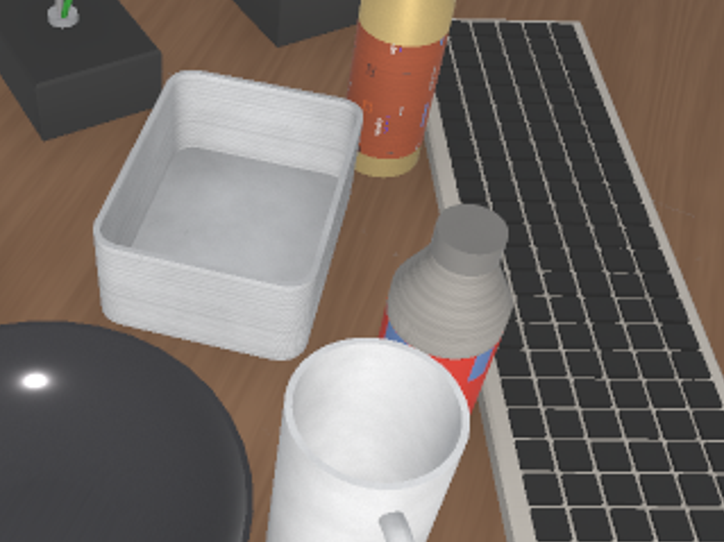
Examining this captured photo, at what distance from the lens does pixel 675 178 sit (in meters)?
0.669

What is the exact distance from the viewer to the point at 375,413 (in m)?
0.424

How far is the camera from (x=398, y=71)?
0.577 m

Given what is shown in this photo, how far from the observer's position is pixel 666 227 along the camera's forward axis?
63.4 centimetres

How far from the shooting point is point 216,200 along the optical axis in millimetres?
596

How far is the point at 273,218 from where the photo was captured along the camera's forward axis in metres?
0.591

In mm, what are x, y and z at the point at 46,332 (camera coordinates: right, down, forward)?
(-150, 28, 446)

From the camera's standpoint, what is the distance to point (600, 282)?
569mm

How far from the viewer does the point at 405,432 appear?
1.389 ft

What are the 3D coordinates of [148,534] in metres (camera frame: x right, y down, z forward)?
(-0.098, 0.122, 0.432)

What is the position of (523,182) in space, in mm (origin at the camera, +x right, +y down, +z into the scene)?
(97, -53, 621)

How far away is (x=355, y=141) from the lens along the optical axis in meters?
0.561
